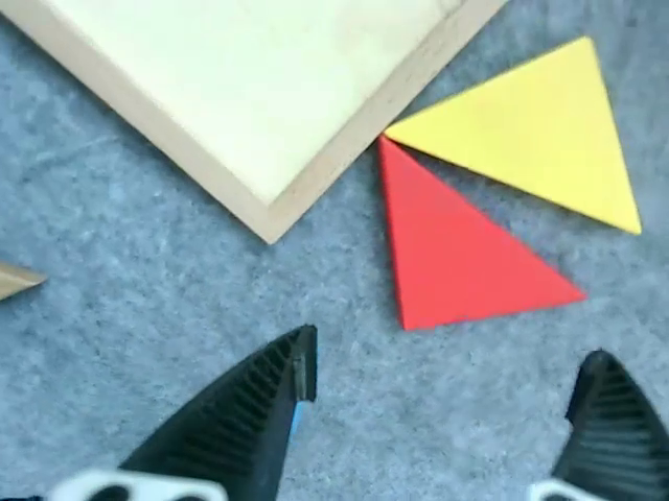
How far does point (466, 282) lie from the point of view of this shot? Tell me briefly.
I'd say 16.4 cm.
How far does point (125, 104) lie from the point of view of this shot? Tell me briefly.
I'd say 14.2 cm.
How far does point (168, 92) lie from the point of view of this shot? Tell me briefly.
I'd say 14.7 cm.
